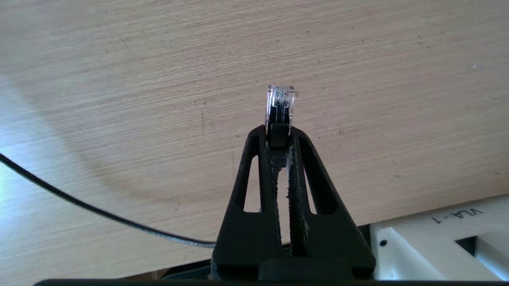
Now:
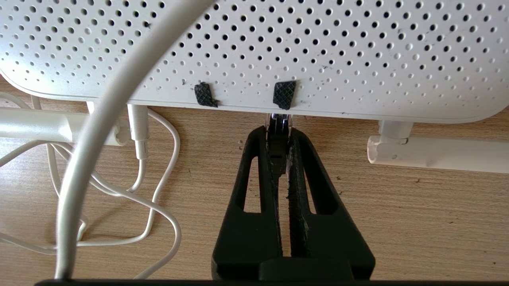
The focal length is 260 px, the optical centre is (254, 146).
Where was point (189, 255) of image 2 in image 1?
out of view
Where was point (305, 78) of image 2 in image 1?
out of view
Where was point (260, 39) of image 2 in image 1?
out of view
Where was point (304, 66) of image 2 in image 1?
out of view
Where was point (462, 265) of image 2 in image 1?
out of view
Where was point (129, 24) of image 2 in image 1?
out of view
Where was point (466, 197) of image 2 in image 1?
out of view
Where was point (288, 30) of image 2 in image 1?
out of view
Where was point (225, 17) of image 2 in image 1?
out of view
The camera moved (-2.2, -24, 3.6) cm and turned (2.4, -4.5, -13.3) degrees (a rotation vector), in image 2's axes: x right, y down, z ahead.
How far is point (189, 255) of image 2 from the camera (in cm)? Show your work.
Same point in image 1: out of view, so can't triangulate
Depth ≈ 18.3 cm
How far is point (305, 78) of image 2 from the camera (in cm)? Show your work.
Same point in image 1: out of view, so can't triangulate
Depth ≈ 10.1 cm
